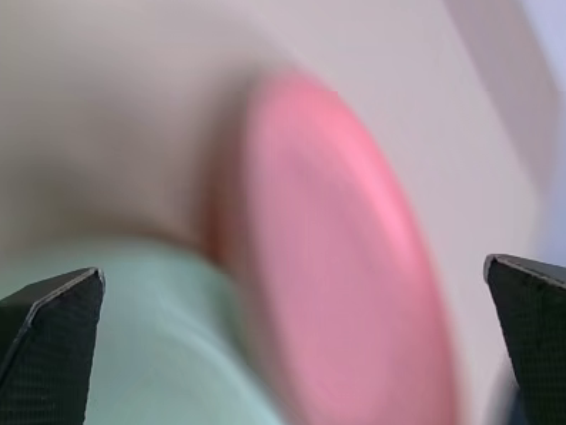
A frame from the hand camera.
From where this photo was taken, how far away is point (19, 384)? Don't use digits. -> Six centimetres
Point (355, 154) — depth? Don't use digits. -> Twenty-nine centimetres
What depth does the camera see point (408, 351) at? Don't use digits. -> Twenty-nine centimetres
